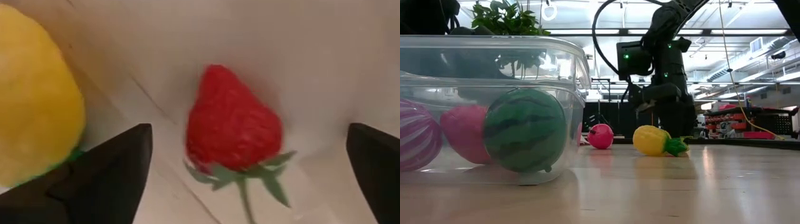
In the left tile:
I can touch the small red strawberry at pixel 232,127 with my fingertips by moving 0.008 metres to the left, 0.014 metres up and 0.019 metres back.
